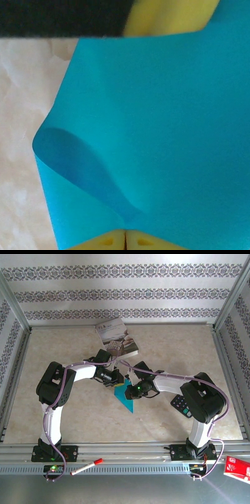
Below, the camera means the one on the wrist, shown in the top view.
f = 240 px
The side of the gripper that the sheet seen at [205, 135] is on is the right.
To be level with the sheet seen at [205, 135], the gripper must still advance 0.7 centimeters.
